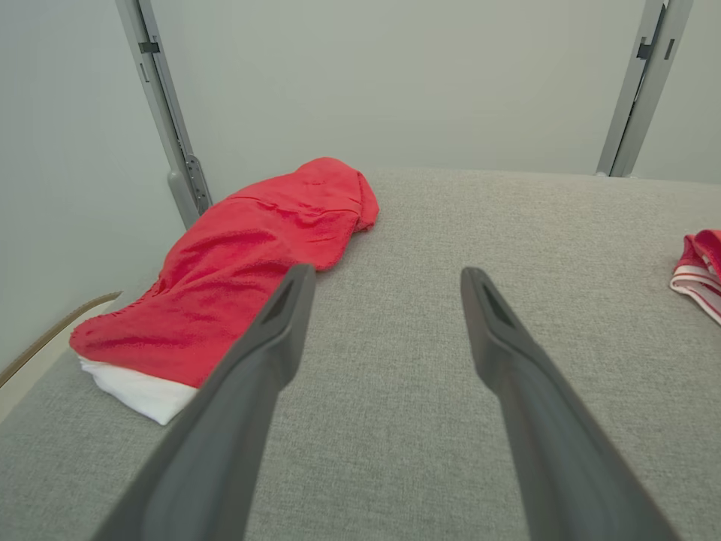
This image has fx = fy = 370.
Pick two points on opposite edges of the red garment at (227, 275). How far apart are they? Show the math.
True size ≈ 24.4 cm
Opposite edges: (125, 368), (349, 167)
Apparent size = √((349 − 125)² + (368 − 167)²) = 301 px
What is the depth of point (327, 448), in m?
0.19
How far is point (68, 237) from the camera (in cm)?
56.7
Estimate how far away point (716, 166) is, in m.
0.74
